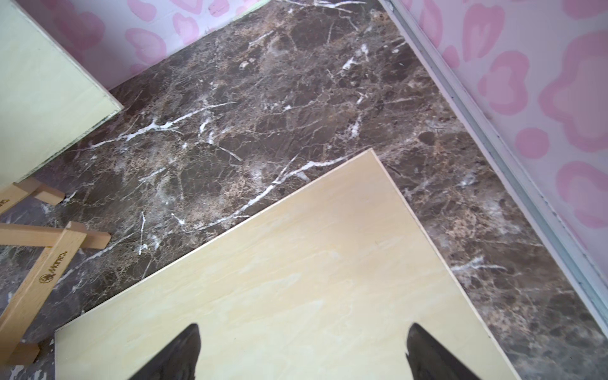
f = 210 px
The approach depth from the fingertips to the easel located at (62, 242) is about 13 cm.
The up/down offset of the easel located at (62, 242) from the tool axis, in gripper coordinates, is 7 cm down.
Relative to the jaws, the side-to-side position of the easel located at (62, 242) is 28 cm left.
